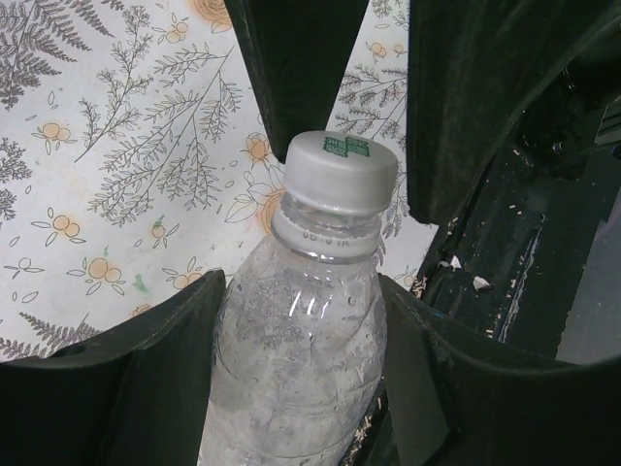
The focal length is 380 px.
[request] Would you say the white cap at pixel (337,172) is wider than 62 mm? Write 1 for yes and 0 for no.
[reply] 0
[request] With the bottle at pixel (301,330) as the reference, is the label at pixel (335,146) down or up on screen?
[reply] Up.
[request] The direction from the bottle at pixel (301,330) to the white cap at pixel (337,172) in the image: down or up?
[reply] Up.
